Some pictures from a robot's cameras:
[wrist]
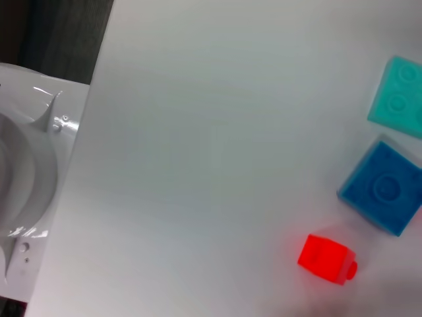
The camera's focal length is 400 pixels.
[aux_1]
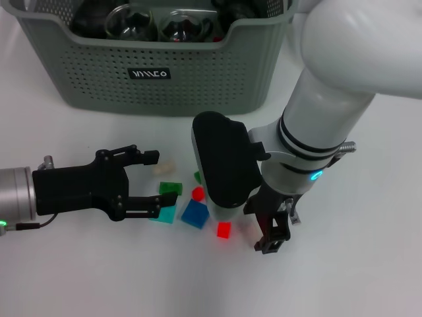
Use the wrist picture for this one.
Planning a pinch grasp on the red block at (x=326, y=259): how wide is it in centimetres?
Approx. 1.6 cm
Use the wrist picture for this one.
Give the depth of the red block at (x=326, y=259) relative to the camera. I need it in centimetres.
Approx. 16.2 cm
